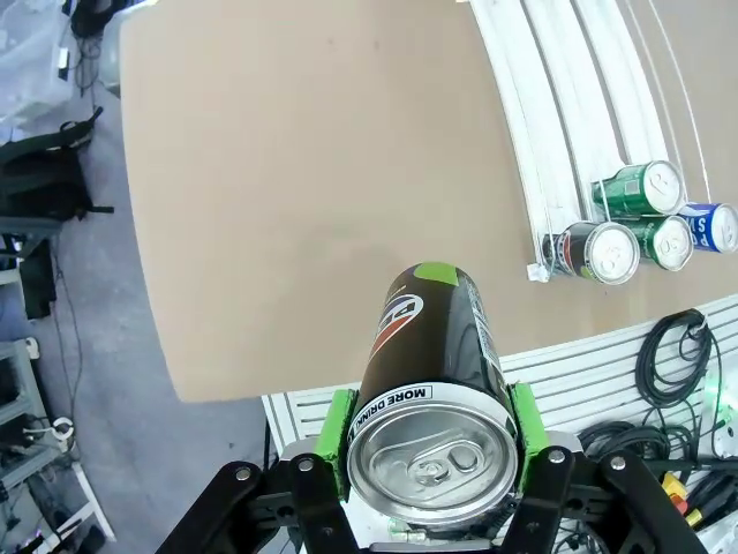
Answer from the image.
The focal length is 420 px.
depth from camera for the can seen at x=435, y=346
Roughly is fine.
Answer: Estimated at 13 cm.
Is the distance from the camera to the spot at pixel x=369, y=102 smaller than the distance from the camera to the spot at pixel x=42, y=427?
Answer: Yes
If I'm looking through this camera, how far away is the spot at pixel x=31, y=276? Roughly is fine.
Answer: Approximately 150 cm.
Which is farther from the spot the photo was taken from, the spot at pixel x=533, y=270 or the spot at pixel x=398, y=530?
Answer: The spot at pixel x=398, y=530 is farther.
